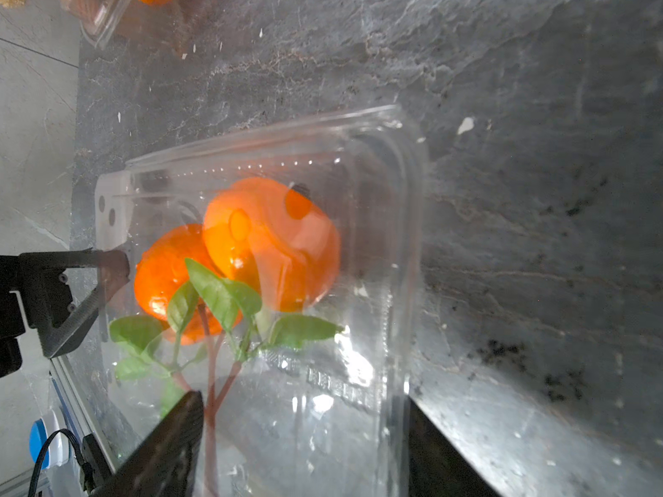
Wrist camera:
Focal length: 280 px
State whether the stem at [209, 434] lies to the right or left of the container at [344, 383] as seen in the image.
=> left
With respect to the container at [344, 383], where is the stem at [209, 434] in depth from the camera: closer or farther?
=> closer
